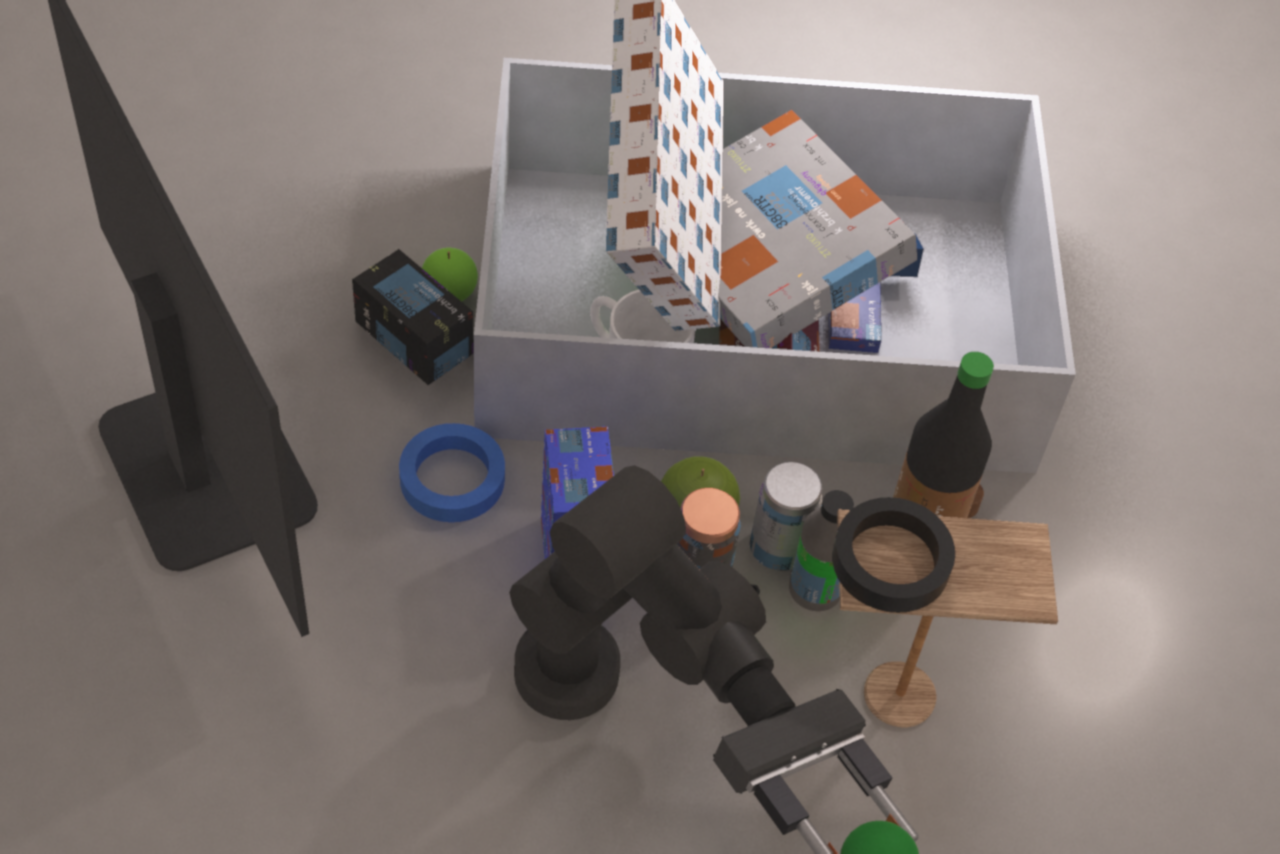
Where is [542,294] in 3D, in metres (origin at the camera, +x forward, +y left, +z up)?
(2.149, 0.109, 0.148)

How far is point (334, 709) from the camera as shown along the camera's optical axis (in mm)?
1826

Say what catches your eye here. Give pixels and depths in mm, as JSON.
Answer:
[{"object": "box", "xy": [798, 233], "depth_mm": 2032}]

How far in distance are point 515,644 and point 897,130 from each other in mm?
758

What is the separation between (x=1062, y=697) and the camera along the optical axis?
1886 millimetres

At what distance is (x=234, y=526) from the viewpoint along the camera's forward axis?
193.0cm

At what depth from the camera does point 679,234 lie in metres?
1.888

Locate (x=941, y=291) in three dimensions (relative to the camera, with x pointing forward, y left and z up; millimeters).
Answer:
(2191, -344, 155)

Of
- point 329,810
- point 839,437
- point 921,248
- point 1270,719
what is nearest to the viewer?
point 329,810

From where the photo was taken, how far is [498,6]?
2.435 metres

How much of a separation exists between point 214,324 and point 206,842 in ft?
1.601

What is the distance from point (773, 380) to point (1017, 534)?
0.336m

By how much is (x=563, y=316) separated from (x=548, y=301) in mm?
27

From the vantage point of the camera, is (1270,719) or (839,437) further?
(839,437)

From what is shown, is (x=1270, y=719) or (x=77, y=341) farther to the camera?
(x=77, y=341)

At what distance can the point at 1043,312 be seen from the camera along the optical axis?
79.99 inches

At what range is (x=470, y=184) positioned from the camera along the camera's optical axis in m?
2.247

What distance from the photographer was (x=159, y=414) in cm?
200.6
